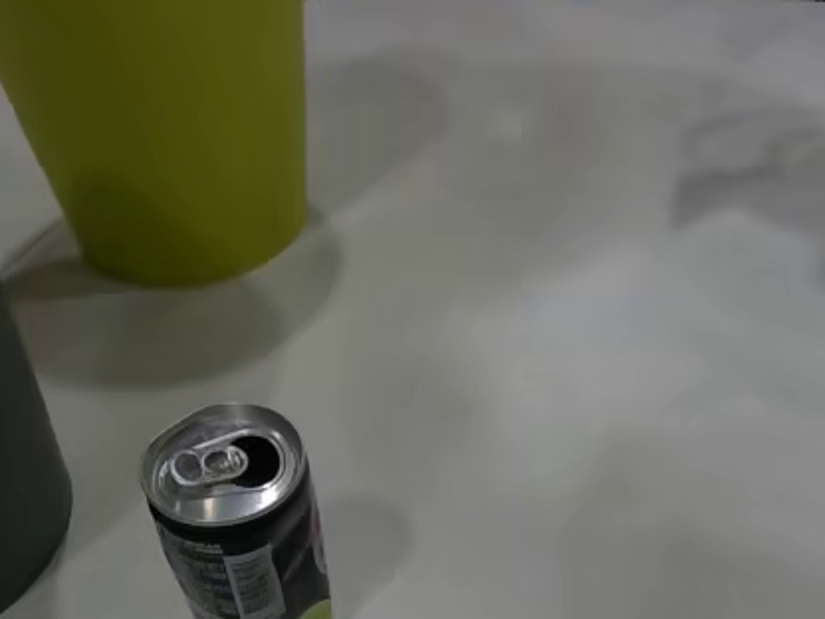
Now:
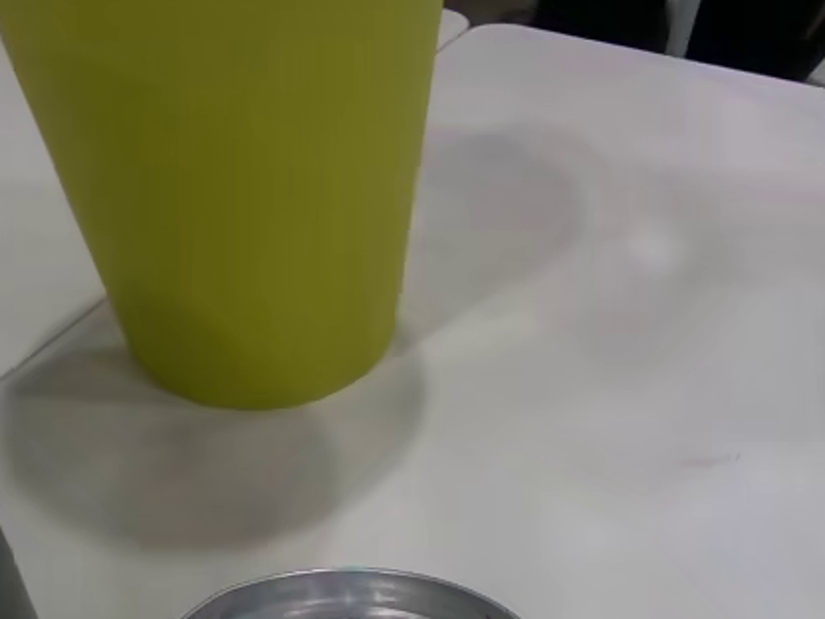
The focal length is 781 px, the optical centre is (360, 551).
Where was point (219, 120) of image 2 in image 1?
[143, 11]
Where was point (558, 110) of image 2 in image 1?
[416, 34]
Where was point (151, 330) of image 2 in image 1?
[104, 222]
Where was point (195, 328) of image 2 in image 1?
[142, 211]
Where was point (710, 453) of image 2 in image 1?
[576, 262]
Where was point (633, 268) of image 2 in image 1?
[497, 143]
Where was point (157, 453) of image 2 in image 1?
[125, 326]
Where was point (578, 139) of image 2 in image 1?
[437, 54]
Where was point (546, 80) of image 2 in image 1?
[403, 12]
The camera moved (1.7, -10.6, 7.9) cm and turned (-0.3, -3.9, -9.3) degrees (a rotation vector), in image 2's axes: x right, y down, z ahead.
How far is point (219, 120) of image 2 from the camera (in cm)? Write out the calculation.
Same point in image 1: (143, 11)
Lens distortion: small
Without the rotation = (143, 11) rotated by (0.3, 3.9, 9.3) degrees = (287, -12)
Disparity in y = -12 − 120 = -132 px
Pixels from centre = -12 − 551 = -563 px
Depth = (focal length × move down − pixels from centre × move ahead) / disparity = (781 × (-10.6) − (-563) × 7.9) / (-132) = (-8278.6 − (-4447.7)) / (-132) = -3830.9 / (-132) = 29.0 cm
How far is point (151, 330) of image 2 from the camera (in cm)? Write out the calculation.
Same point in image 1: (104, 222)
Lens distortion: small
Without the rotation = (104, 222) rotated by (0.3, 3.9, 9.3) degrees = (216, 191)
Disparity in y = 191 − 330 = -139 px
Pixels from centre = 191 − 551 = -360 px
Depth = (focal length × move down − pixels from centre × move ahead) / disparity = (781 × (-10.6) − (-360) × 7.9) / (-139) = (-8278.6 − (-2844)) / (-139) = -5434.6 / (-139) = 39.1 cm
